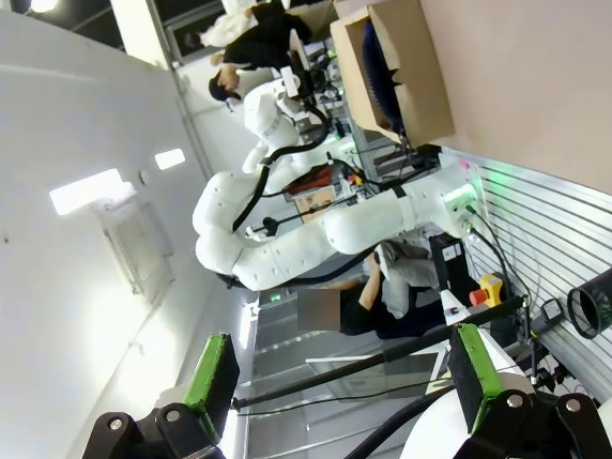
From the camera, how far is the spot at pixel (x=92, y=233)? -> Maybe 240.9 centimeters.
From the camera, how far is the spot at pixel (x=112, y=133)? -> Maybe 312.1 centimeters.
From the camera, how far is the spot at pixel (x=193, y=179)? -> Maybe 509.7 centimeters.
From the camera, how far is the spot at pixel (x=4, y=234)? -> Maybe 156.6 centimeters.
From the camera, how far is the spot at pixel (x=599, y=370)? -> Maybe 54.4 centimeters.
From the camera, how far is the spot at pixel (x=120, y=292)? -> Maybe 254.1 centimeters.
